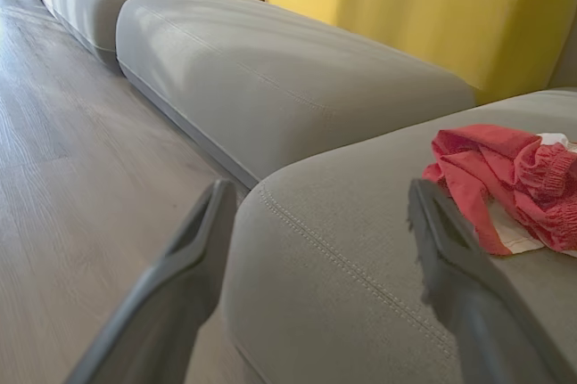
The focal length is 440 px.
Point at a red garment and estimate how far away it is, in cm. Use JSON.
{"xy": [523, 189], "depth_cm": 45.0}
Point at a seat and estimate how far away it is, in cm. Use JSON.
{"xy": [373, 314], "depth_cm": 40.7}
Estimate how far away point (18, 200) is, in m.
0.964
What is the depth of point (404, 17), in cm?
131.0
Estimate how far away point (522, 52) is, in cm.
113.3
